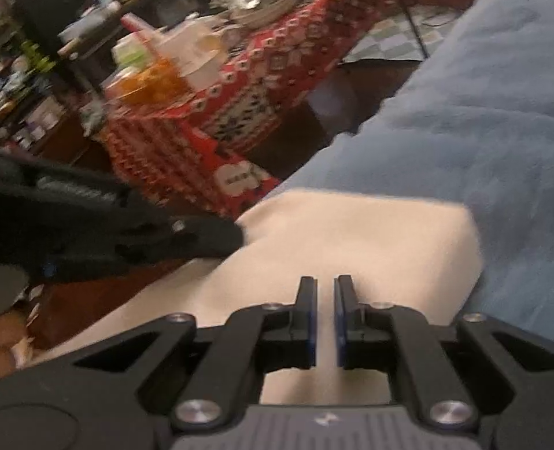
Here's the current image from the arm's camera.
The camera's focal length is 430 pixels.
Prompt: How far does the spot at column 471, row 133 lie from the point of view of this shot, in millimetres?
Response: ~247 mm

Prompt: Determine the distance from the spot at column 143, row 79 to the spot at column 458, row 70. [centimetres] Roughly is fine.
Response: ~79 cm

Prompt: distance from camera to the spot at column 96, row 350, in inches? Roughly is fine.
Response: ~3 in

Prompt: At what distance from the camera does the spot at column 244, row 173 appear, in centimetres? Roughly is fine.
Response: ~91 cm

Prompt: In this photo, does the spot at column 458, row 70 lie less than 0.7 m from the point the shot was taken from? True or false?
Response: true

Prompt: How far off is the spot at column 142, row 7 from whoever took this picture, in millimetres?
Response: ~2142 mm

